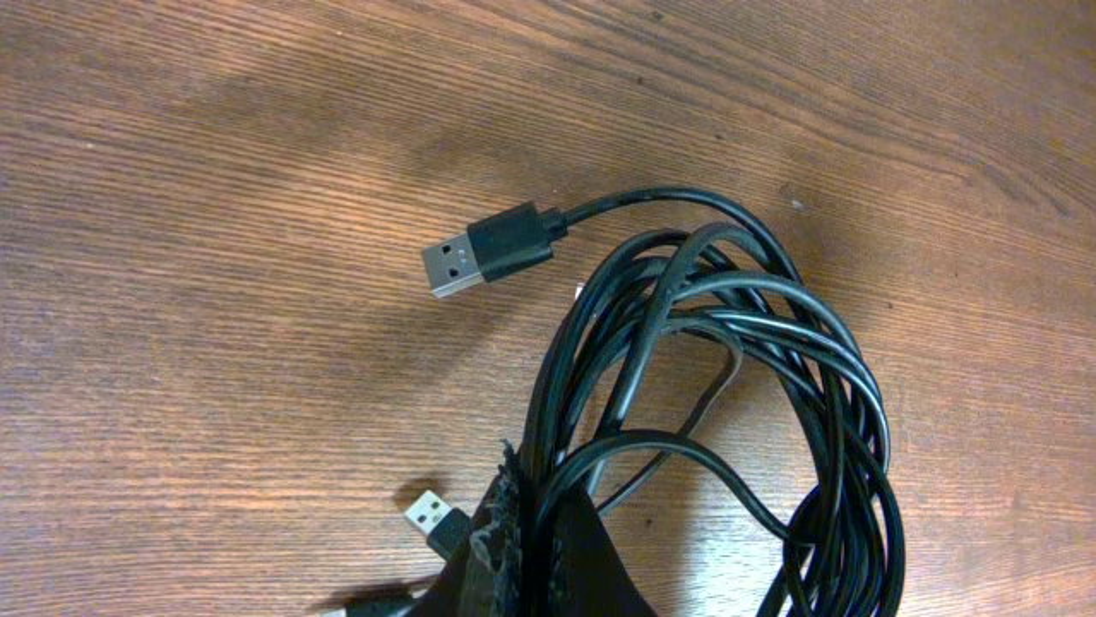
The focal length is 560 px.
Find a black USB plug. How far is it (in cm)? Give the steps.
Position in the image: (504, 245)
Edges: (484, 220), (506, 274)
Size in the image = sqrt((506 - 484)^2 + (274 - 220)^2) = 58 px
Actual size: about 1.5 cm
Depth = focal length * actual size / size in the image = 560 * 1.5 / 58 = 14.5 cm
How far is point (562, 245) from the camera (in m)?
0.214
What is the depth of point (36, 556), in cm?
14.9
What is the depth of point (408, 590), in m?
0.185
